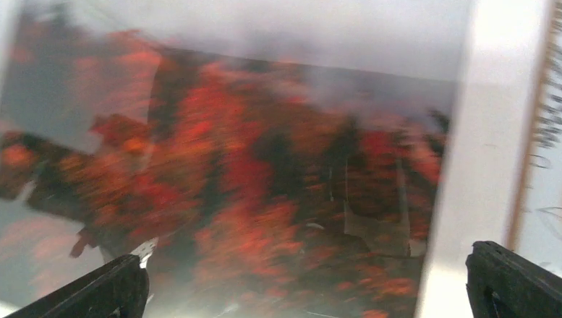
Question: what is distance of the spot at (197, 235) to the camera
1) 15.5 cm 2) 9.0 cm
Answer: 1

Question: What distance is the spot at (283, 256) from the camera at?
1) 25.6 cm 2) 14.5 cm 3) 8.2 cm
Answer: 2

Question: Measure the straight-line distance from the spot at (106, 44) to the spot at (291, 6).
1) 10.7 cm 2) 22.8 cm
Answer: 1

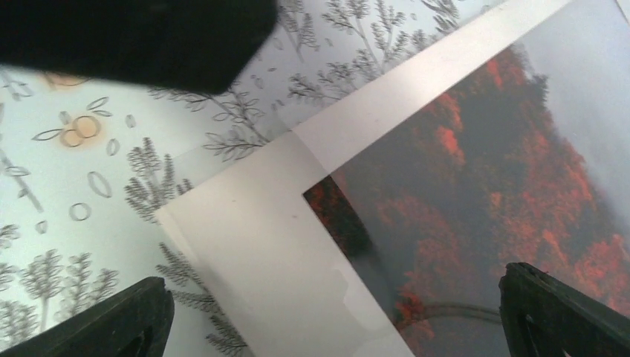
Question: what is distance of the spot at (79, 291) to the camera
1) 7.6 cm 2) 15.4 cm 3) 10.8 cm
Answer: 3

Question: What distance is the spot at (232, 207) from the camera at?
1) 23.8 cm 2) 12.5 cm
Answer: 2

Question: Measure the straight-line distance from the spot at (297, 248) to the spot at (79, 291).
1) 2.5 cm 2) 7.8 cm 3) 4.4 cm
Answer: 2

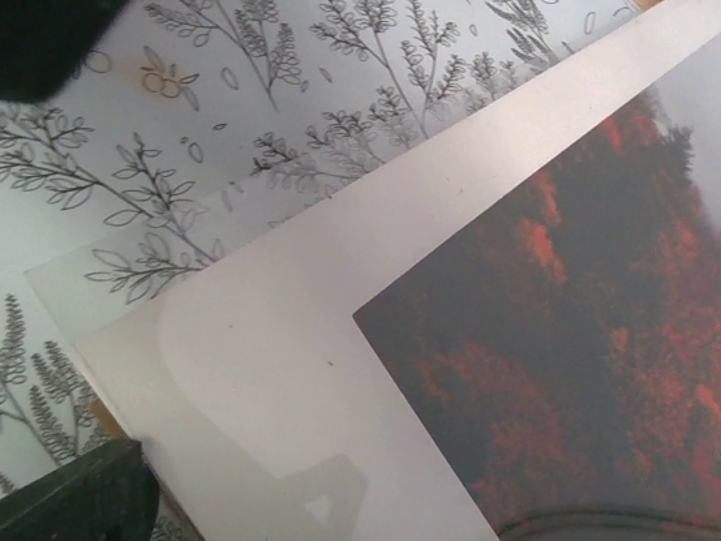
Question: what is distance of the spot at (258, 215) to the camera
1) 6.6 cm 2) 14.3 cm
Answer: 2

Question: What distance is the spot at (720, 290) from the camera at?
1) 4.0 cm 2) 11.4 cm 3) 19.4 cm 4) 6.7 cm
Answer: 3

Question: Measure the straight-line distance from the spot at (112, 171) to the spot at (720, 290).
1) 35.1 cm 2) 20.1 cm 3) 11.5 cm 4) 61.4 cm
Answer: 2

